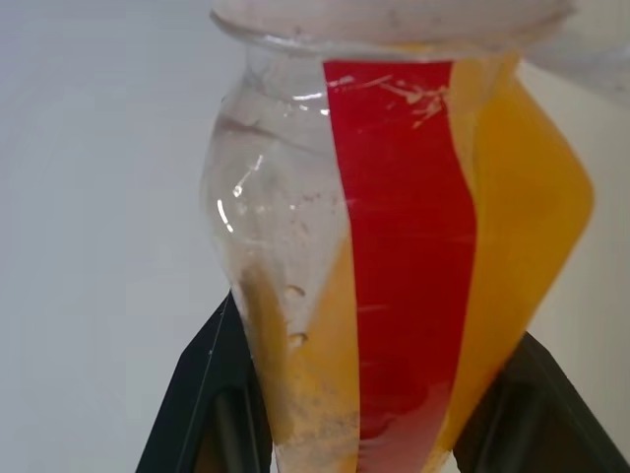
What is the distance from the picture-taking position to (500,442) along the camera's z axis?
0.066 meters

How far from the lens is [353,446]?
0.068m

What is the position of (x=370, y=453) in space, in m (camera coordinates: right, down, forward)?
(0.009, 0.038, 0.069)

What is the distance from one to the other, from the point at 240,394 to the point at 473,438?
42 mm

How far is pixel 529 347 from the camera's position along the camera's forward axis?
0.070 meters

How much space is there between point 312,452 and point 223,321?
0.028 meters

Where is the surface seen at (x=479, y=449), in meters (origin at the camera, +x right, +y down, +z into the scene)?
(0.028, 0.037, 0.068)

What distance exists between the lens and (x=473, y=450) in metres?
0.068

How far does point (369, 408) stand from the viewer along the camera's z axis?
0.065 m

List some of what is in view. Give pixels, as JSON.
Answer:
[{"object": "drink", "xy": [531, 196]}]

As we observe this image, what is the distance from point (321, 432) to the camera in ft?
0.221

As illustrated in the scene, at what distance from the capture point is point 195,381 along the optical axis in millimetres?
62

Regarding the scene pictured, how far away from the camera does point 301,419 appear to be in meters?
0.067
